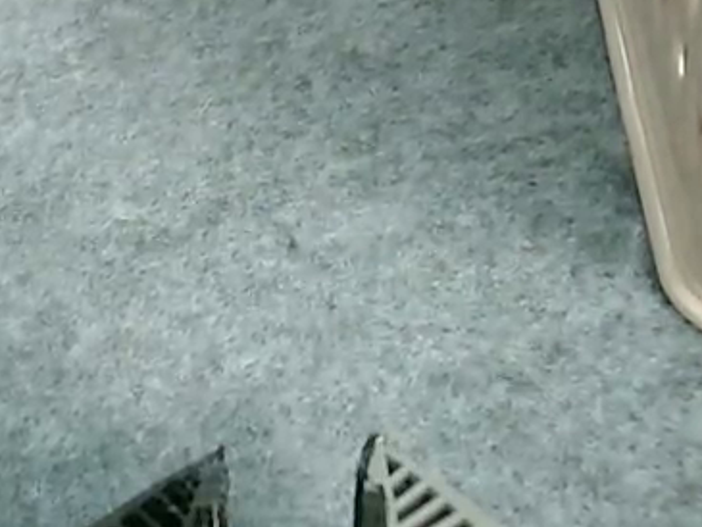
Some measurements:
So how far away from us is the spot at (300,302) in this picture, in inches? 7.2 in
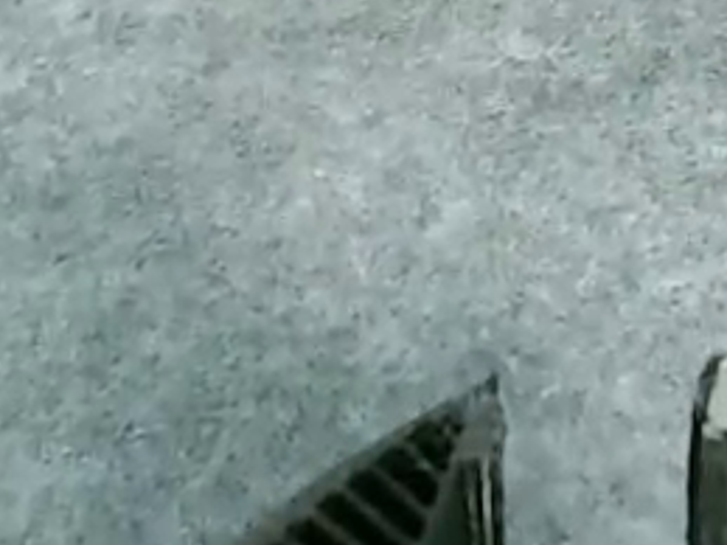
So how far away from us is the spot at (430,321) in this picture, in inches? 7.7 in
